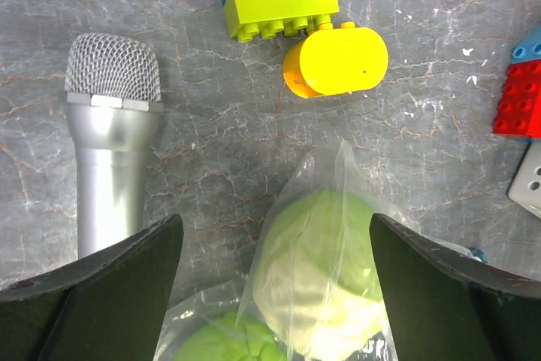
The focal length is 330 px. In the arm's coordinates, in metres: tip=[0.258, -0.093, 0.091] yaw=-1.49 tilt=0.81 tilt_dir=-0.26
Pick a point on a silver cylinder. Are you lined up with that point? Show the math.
Silver cylinder: pixel (114, 124)
Where the gripper would land if it went straight down: (237, 193)
Gap right in the image ~ -0.069 m
Gap up in the image ~ 0.046 m
Image right, in the arm's axes = (cos(yaw), sin(yaw)) = (cos(-1.49), sin(-1.49)) = (0.081, -0.997)
Image up, in the arm's axes = (-sin(yaw), cos(yaw)) = (0.997, 0.081)
Move = gap right * image right + gap up * image up = -0.069 * (0.081, -0.997) + 0.046 * (0.997, 0.081) = (0.040, 0.073) m
New position = tip + move = (0.258, -0.093) + (0.040, 0.073) = (0.298, -0.020) m
Length of the move = sqrt(0.040**2 + 0.073**2) = 0.083 m
Lined up (within 0.02 m)? 0.083 >= 0.02, so no
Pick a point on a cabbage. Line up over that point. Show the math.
Cabbage: pixel (318, 297)
Where the gripper would land if it went straight down: (237, 193)
Gap right in the image ~ 0.026 m
Gap up in the image ~ -0.044 m
Image right, in the arm's axes = (cos(yaw), sin(yaw)) = (cos(-1.49), sin(-1.49)) = (0.081, -0.997)
Image up, in the arm's axes = (-sin(yaw), cos(yaw)) = (0.997, 0.081)
Move = gap right * image right + gap up * image up = 0.026 * (0.081, -0.997) + (-0.044) * (0.997, 0.081) = (-0.042, -0.029) m
New position = tip + move = (0.258, -0.093) + (-0.042, -0.029) = (0.216, -0.122) m
Length of the move = sqrt((-0.042)**2 + (-0.029)**2) = 0.051 m
Lined up already (within 0.02 m)? 0.051 >= 0.02, so no
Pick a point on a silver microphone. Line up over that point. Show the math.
Silver microphone: pixel (112, 79)
Where the gripper would land if it went straight down: (237, 193)
Gap right in the image ~ -0.069 m
Gap up in the image ~ 0.066 m
Image right, in the arm's axes = (cos(yaw), sin(yaw)) = (cos(-1.49), sin(-1.49)) = (0.081, -0.997)
Image up, in the arm's axes = (-sin(yaw), cos(yaw)) = (0.997, 0.081)
Move = gap right * image right + gap up * image up = -0.069 * (0.081, -0.997) + 0.066 * (0.997, 0.081) = (0.060, 0.074) m
New position = tip + move = (0.258, -0.093) + (0.060, 0.074) = (0.318, -0.019) m
Length of the move = sqrt(0.060**2 + 0.074**2) = 0.095 m
Lined up already (within 0.02 m)? 0.095 >= 0.02, so no
